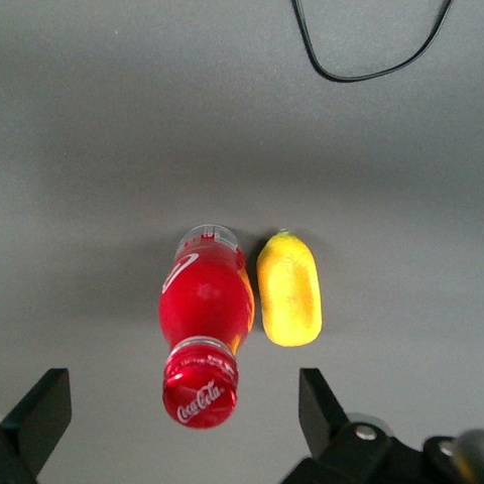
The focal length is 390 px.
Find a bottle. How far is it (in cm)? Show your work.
Pixel: (207, 296)
Edges: (160, 326), (251, 326)
Apparent size = 251 - 160 = 91 px
True size ≈ 4.5 cm
Distance = focal length · true size / apparent size = 390 · 4.5 / 91 = 19.3 cm
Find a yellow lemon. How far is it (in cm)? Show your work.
Pixel: (287, 277)
Edges: (282, 231), (295, 345)
Apparent size = √((295 - 282)² + (345 - 231)²) = 115 px
True size ≈ 8.3 cm
Distance = focal length · true size / apparent size = 390 · 8.3 / 115 = 28.1 cm
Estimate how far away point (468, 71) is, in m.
0.267
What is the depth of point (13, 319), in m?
0.326
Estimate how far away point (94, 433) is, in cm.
35.0
